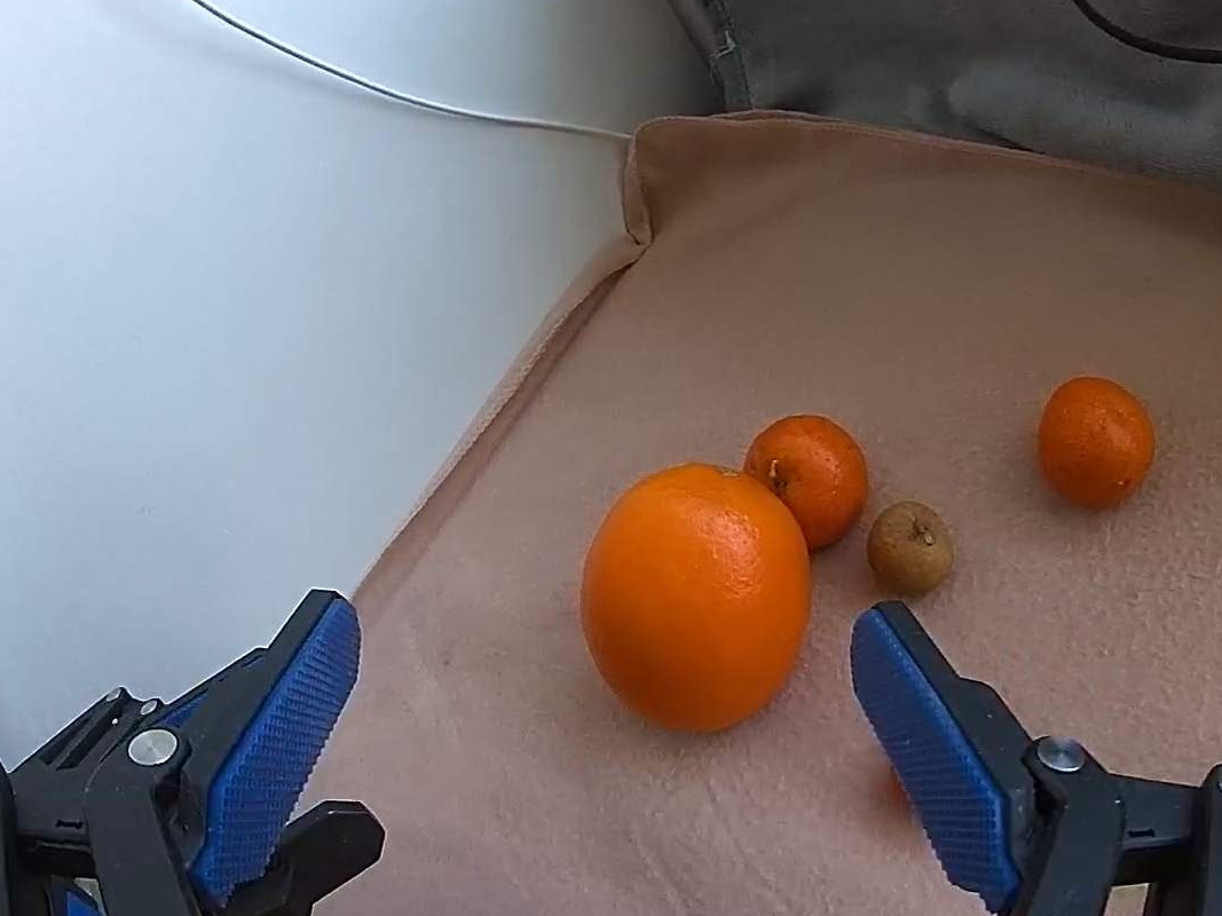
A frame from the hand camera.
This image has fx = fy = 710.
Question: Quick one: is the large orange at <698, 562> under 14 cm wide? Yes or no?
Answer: yes

